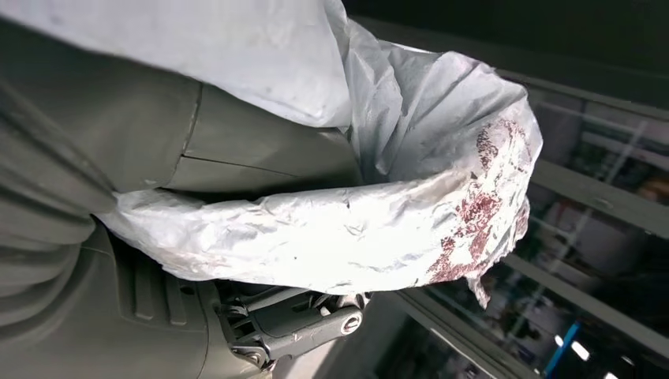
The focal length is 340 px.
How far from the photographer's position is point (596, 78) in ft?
0.871

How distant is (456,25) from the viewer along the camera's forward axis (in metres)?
0.320

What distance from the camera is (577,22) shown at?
26.2 centimetres

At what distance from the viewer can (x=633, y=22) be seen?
0.242m

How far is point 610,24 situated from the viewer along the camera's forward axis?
0.250m

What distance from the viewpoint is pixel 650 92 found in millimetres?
250
